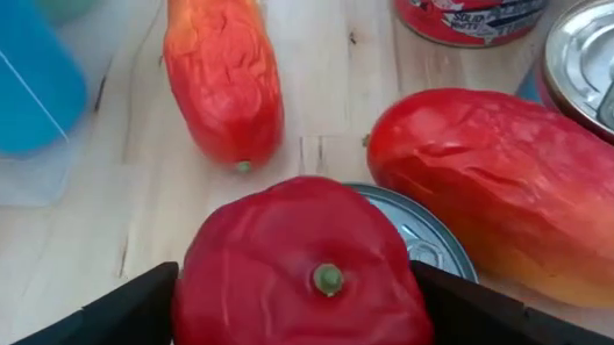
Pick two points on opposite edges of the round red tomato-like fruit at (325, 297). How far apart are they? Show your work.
Actual size: about 5.5 cm
Edge pixels: (175, 297), (422, 297)
Size in pixels = 422 - 175 = 247 px
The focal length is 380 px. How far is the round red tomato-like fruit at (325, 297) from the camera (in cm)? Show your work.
Distance = focal length * actual size / size in pixels = 380 * 5.5 / 247 = 8.5 cm
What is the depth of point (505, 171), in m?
0.12
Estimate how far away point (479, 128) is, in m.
0.13
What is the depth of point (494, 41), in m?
0.20
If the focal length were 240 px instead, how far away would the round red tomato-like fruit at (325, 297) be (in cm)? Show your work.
Distance = focal length * actual size / size in pixels = 240 * 5.5 / 247 = 5.3 cm
